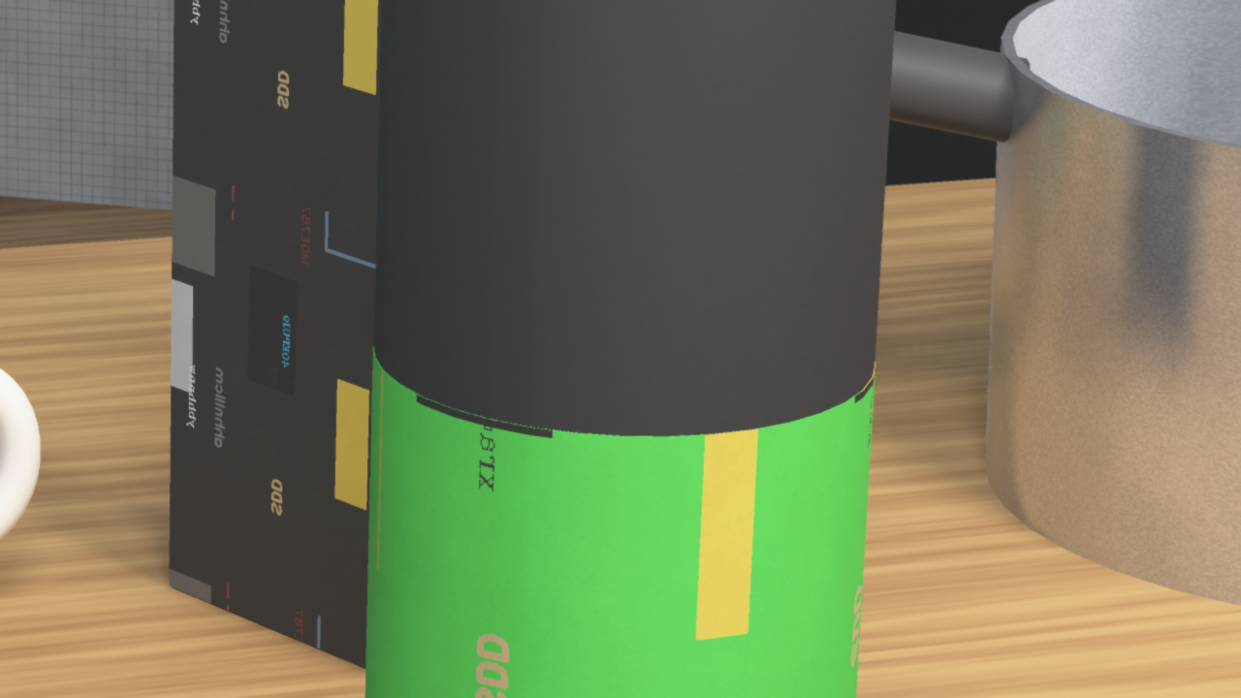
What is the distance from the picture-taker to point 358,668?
109.5 centimetres

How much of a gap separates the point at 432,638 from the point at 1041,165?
1.290 ft

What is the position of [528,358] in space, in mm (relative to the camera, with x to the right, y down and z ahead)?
(-15, 2, 789)

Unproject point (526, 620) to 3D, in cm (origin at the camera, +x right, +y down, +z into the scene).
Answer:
(-1.6, 4.6, 80.3)

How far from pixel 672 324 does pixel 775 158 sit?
3.2 cm

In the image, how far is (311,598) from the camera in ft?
3.616

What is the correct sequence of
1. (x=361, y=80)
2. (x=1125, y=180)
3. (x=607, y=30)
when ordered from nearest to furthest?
1. (x=607, y=30)
2. (x=361, y=80)
3. (x=1125, y=180)

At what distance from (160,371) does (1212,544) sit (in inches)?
12.01

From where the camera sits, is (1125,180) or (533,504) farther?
(1125,180)

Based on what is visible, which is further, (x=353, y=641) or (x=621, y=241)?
(x=353, y=641)

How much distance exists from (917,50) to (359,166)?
18.6 centimetres

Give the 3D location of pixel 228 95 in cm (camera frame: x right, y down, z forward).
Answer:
(-9.0, -5.8, 108.6)

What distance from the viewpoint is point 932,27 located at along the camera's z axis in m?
2.131

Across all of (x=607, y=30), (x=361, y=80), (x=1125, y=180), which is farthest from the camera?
(x=1125, y=180)

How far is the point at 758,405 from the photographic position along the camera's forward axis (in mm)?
794

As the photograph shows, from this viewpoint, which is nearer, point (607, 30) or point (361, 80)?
point (607, 30)

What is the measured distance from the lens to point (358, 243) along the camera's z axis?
106.5 cm

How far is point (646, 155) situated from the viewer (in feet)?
2.540

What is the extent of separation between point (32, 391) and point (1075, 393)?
28.8 cm

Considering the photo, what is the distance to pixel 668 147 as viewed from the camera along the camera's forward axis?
0.774 m

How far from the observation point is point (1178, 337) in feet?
3.751

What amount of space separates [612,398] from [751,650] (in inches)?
2.12

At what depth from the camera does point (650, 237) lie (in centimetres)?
77.9
